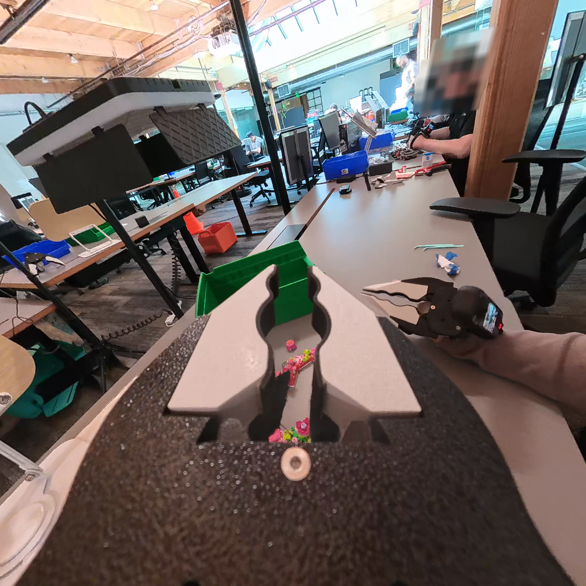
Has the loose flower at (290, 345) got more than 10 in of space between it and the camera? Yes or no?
yes

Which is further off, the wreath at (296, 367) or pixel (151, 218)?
pixel (151, 218)

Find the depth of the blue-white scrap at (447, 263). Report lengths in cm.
About 61.6 cm from the camera.

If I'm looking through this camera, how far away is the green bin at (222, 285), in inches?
Its depth is about 27.0 in.

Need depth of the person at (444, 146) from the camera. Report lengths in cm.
147.8 cm.

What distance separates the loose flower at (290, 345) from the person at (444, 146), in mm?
Around 1669 mm, point to point.

